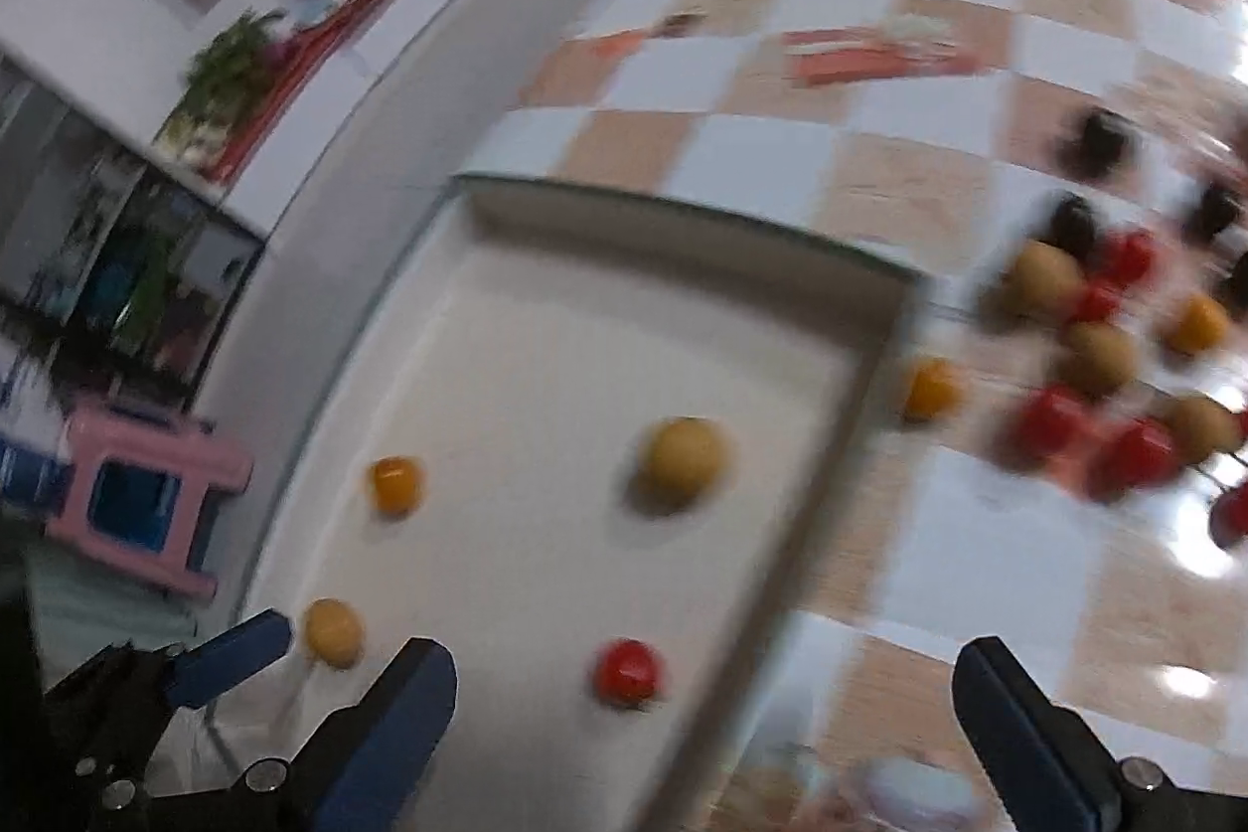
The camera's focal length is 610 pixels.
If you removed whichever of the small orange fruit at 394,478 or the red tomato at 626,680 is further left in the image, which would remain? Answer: The red tomato.
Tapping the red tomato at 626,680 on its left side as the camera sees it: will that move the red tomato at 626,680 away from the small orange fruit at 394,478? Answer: Yes.
